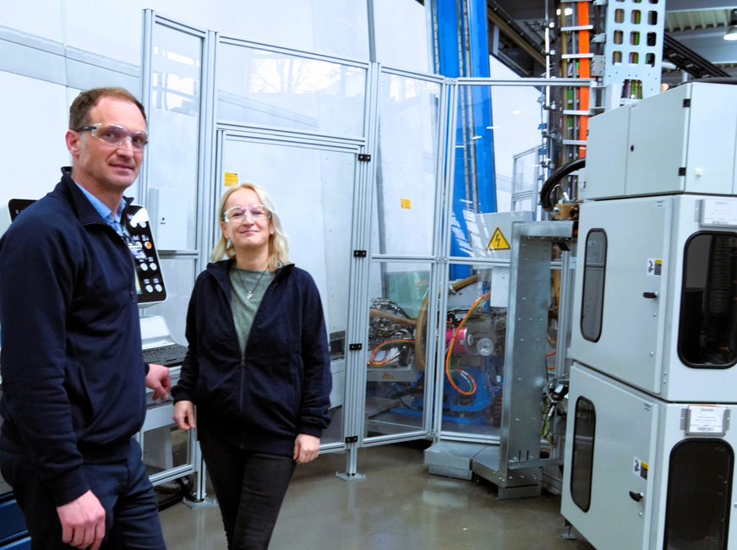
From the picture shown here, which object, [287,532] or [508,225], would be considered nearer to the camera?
[287,532]

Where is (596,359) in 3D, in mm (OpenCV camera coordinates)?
(964, 358, 2713)

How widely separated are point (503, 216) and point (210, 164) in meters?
1.82

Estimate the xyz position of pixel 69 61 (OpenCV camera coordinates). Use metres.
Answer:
(-1.48, -1.06, 3.18)

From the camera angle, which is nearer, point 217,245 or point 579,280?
point 217,245

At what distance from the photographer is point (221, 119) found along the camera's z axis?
3258mm

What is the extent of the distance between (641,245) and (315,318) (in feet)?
4.17

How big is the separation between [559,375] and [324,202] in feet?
5.59

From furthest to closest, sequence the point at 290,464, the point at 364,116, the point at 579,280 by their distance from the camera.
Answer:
1. the point at 364,116
2. the point at 579,280
3. the point at 290,464

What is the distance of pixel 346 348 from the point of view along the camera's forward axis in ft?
12.2

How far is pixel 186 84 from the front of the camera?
316 cm

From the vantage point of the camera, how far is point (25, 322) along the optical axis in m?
1.19

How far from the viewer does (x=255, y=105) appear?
136 inches

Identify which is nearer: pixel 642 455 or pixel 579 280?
pixel 642 455

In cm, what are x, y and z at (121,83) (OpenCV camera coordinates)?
(-134, -104, 348)

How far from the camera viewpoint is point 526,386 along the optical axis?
3520 mm

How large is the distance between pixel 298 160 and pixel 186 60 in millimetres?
772

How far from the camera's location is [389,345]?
4.04 metres

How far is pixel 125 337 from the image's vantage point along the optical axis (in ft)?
4.58

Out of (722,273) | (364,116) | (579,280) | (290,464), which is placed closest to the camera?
(290,464)

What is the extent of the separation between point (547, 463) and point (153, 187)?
8.31 ft

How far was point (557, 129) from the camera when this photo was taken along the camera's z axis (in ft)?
12.7

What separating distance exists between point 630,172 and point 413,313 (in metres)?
1.88
